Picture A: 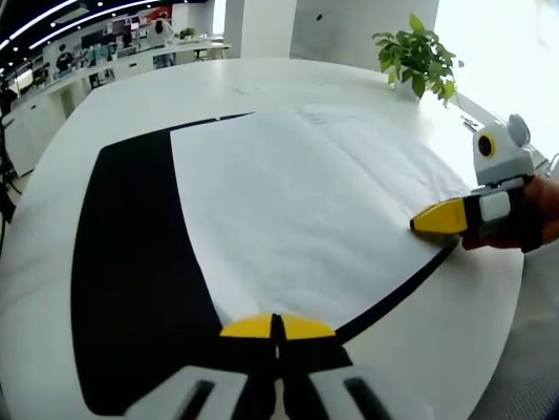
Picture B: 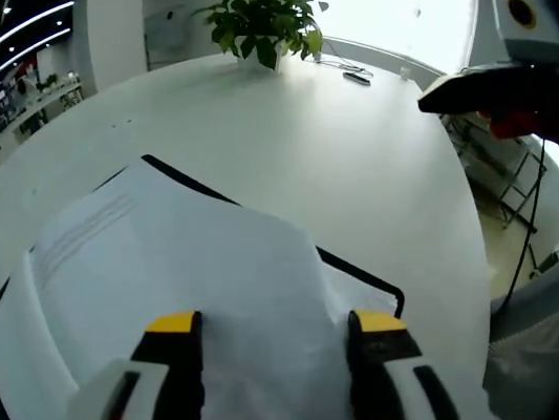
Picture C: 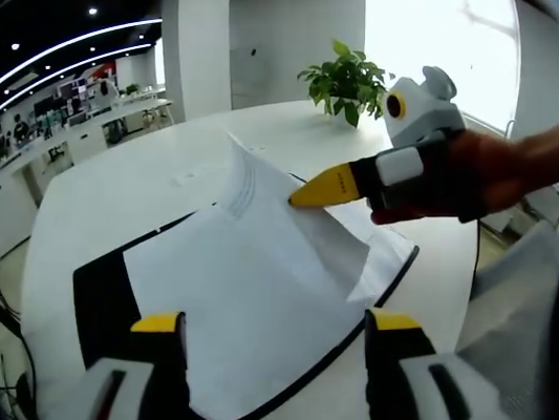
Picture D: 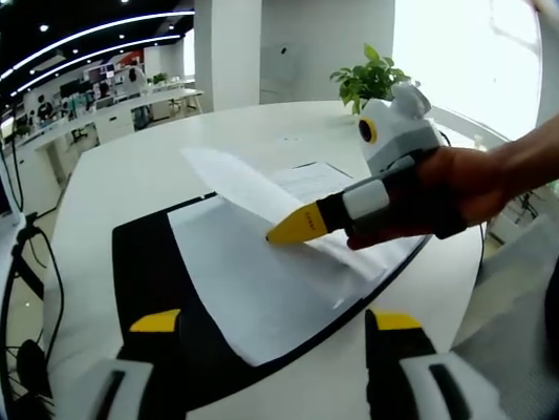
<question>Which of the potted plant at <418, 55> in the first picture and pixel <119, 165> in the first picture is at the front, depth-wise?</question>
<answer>pixel <119, 165> in the first picture</answer>
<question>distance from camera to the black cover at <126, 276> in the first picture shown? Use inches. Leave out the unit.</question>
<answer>4.9</answer>
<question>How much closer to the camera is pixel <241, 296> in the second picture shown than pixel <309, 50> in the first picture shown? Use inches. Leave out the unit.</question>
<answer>102.8</answer>
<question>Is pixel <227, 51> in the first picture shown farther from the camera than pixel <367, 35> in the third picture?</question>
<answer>yes</answer>
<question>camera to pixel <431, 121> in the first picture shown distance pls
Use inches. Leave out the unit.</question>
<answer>20.4</answer>
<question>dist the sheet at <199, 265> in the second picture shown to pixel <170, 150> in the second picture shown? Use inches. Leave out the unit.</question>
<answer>7.1</answer>
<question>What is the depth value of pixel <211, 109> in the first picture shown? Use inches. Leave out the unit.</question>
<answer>13.1</answer>
